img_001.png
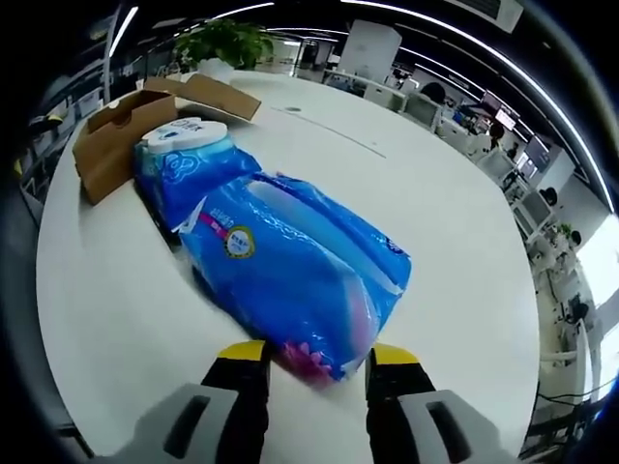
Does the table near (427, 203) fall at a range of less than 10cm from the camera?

no

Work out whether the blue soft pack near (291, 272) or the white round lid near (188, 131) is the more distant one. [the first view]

the white round lid

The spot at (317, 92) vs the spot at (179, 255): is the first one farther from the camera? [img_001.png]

yes

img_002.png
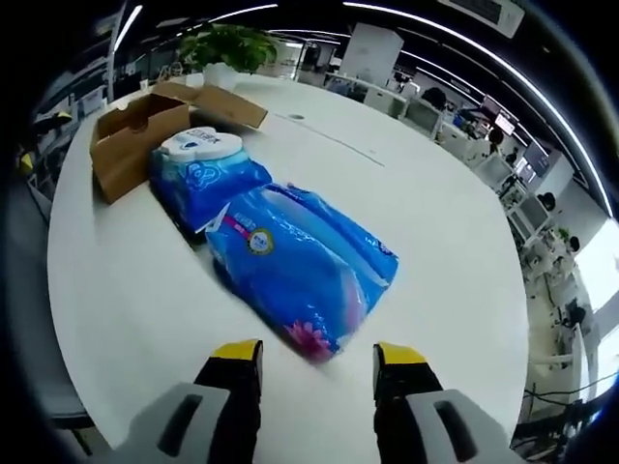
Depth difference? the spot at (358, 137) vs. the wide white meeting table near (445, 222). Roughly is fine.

about 13cm

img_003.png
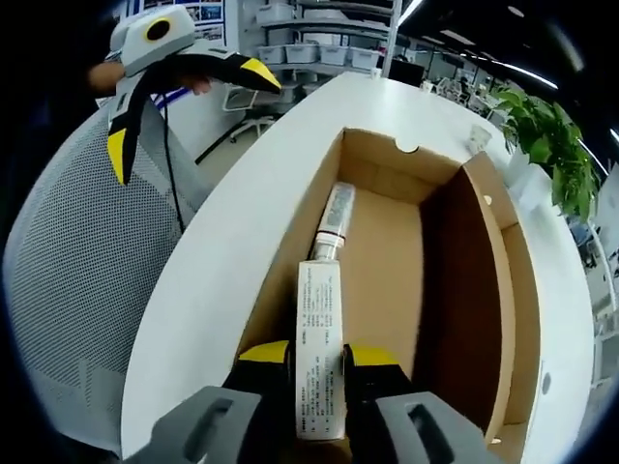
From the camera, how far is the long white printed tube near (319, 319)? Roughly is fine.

about 11cm

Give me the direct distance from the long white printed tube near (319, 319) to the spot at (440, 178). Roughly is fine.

about 22cm

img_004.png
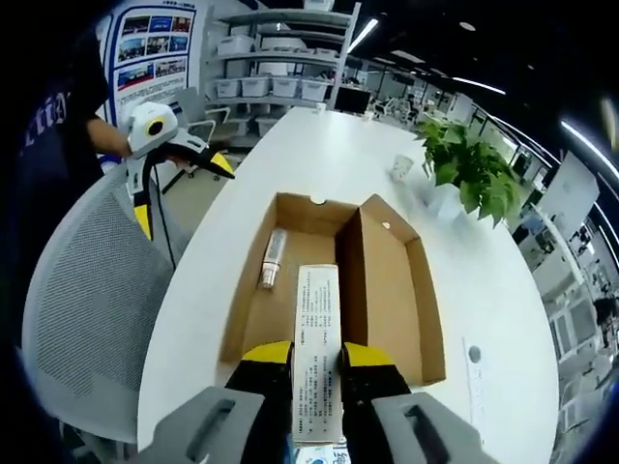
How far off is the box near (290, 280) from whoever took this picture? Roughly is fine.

about 34cm

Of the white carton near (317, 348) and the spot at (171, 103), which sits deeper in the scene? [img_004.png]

the spot at (171, 103)

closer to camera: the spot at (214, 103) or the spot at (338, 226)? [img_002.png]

the spot at (338, 226)

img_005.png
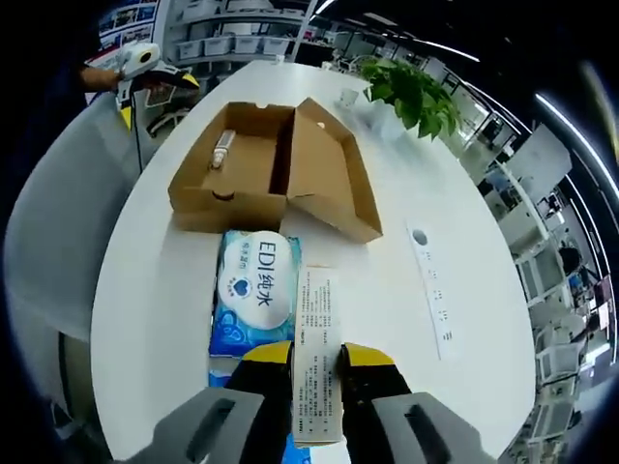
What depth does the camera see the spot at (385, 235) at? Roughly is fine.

about 37cm

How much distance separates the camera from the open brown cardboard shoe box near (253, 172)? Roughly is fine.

about 35cm

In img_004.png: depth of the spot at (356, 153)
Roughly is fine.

about 77cm

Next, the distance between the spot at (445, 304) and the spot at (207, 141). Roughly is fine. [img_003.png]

about 216cm

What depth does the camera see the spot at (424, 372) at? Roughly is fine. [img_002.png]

about 7cm

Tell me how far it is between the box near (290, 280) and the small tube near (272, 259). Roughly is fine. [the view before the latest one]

about 5cm

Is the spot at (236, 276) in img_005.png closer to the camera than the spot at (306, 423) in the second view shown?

no

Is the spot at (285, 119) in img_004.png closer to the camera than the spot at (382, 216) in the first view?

no

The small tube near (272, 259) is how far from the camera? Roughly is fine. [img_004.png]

about 33cm

